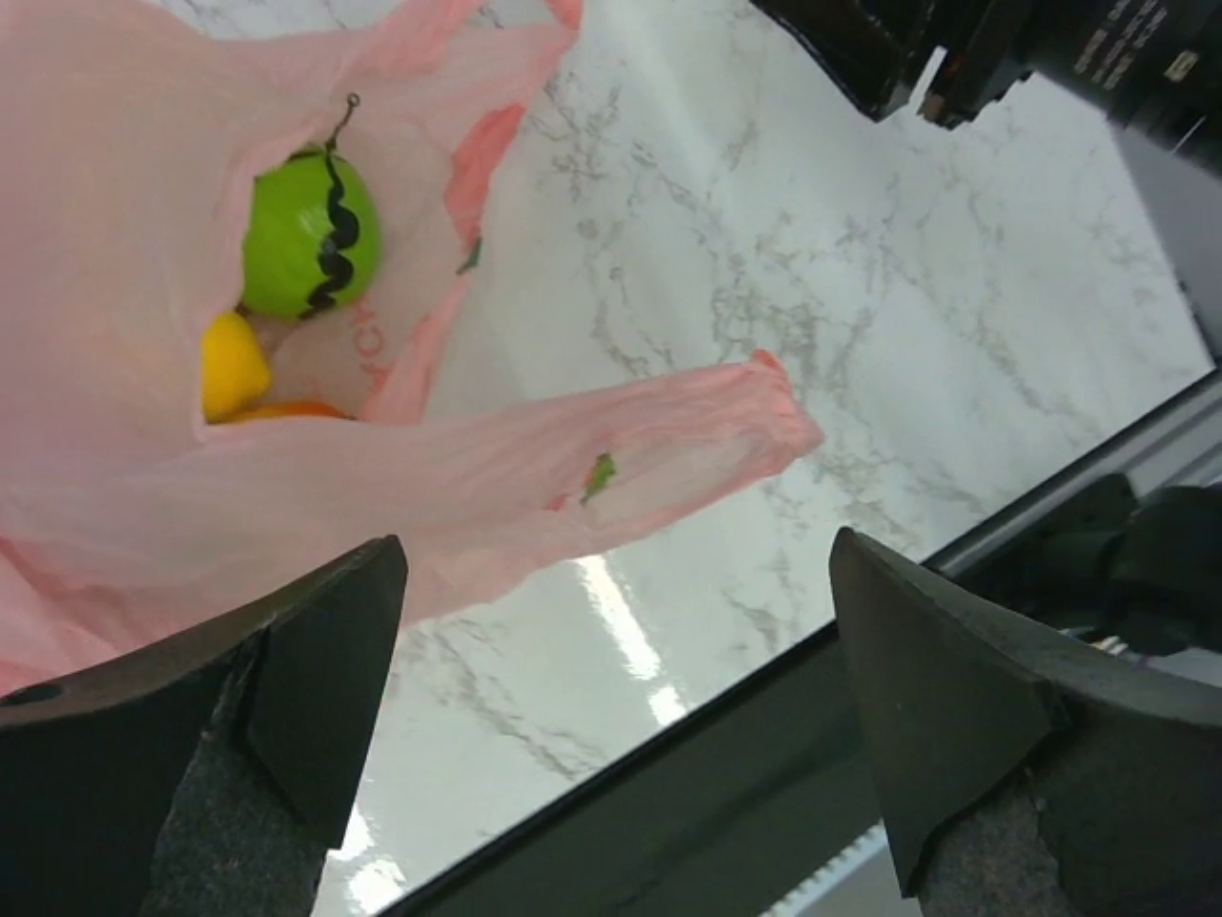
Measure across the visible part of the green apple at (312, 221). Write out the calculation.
Actual size ≈ 7.3 cm
Endpoints: (312, 148), (312, 314)
Size in the image = 314 - 148 = 166 px
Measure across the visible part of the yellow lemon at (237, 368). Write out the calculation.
Actual size ≈ 4.4 cm
Endpoints: (237, 314), (237, 411)
Size in the image = 411 - 314 = 97 px
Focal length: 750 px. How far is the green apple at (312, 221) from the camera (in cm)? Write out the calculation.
Depth = focal length * actual size / size in the image = 750 * 7.3 / 166 = 33.0 cm
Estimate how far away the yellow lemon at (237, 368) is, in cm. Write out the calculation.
Depth = focal length * actual size / size in the image = 750 * 4.4 / 97 = 34.0 cm
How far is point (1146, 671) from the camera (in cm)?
8.5
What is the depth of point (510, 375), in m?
0.422
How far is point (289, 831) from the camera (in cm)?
10.0
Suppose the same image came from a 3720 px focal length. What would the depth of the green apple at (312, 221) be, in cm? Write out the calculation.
Depth = focal length * actual size / size in the image = 3720 * 7.3 / 166 = 163.6 cm
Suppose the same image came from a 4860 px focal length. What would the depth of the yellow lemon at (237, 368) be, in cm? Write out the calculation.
Depth = focal length * actual size / size in the image = 4860 * 4.4 / 97 = 220.5 cm
